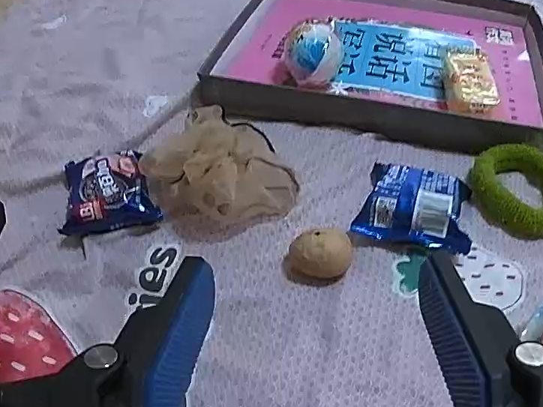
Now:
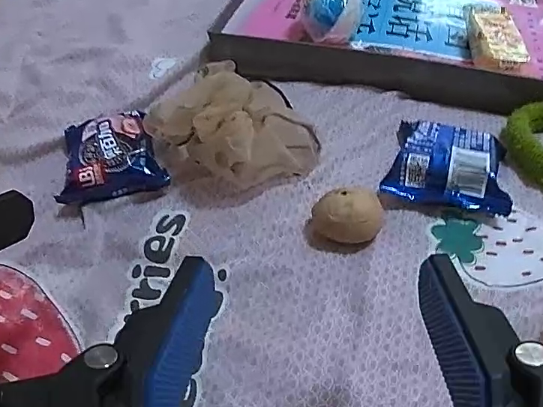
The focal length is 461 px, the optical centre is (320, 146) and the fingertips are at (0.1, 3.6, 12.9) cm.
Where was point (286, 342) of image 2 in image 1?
[264, 364]
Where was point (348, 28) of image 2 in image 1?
[329, 71]
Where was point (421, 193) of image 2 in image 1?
[388, 233]
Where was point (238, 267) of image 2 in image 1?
[224, 297]
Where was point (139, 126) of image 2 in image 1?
[134, 166]
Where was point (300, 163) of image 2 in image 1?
[279, 204]
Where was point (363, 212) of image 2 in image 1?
[334, 251]
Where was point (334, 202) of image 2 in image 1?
[308, 242]
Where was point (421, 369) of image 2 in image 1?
[382, 390]
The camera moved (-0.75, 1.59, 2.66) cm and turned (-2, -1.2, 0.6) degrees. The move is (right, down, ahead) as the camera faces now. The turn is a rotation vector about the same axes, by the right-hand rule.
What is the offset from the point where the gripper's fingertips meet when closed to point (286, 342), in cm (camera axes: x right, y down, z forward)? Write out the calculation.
In image 1: (264, 364)
Lens distortion: too large to triangulate
Estimated depth: about 18.3 cm
Right of the camera: about -1.5 cm
Down from the camera: about 8.3 cm
Offset = (right, down, depth) - fingertips = (-1.5, 8.3, 18.3) - (0.1, 3.6, 12.9) = (-1.6, 4.7, 5.4) cm
If I closed now, would that point be between the fingertips? no
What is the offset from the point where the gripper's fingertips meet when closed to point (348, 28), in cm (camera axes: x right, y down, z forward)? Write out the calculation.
In image 1: (329, 71)
Lens distortion: too large to triangulate
Estimated depth: about 34.5 cm
Right of the camera: about 2.1 cm
Down from the camera: about -9.1 cm
Offset = (right, down, depth) - fingertips = (2.1, -9.1, 34.5) - (0.1, 3.6, 12.9) = (2.0, -12.7, 21.6) cm
If I closed now, would that point be between the fingertips? no
